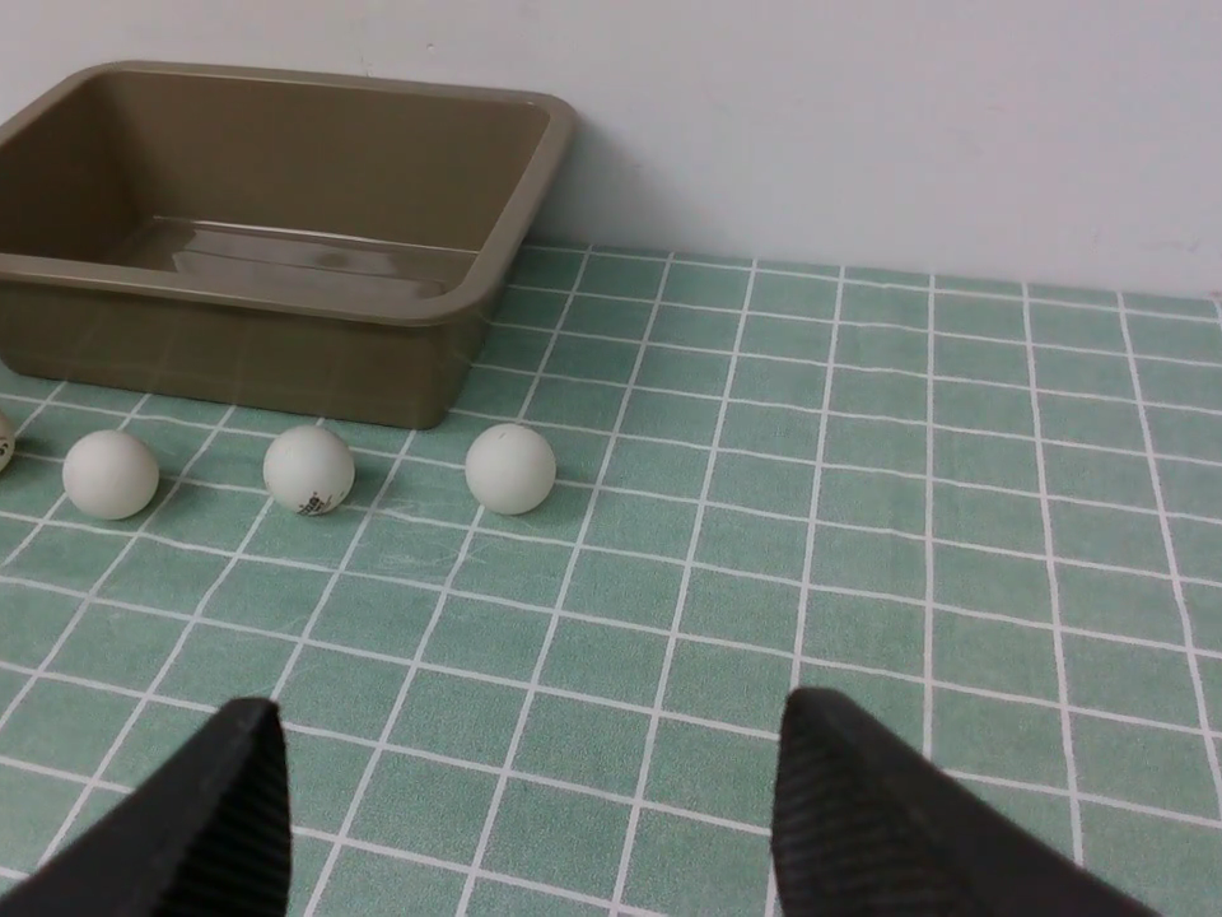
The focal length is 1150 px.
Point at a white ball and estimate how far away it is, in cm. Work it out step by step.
Pixel: (509, 456)
Endpoints: (478, 437), (542, 501)
Size in the image = sqrt((542 - 478)^2 + (501 - 437)^2) = 91 px
Physical size: about 3.9 cm
Distance = focal length * physical size / size in the image = 1150 * 3.9 / 91 = 49.3 cm
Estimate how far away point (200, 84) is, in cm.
67.0
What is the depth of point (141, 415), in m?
0.587
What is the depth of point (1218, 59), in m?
0.539
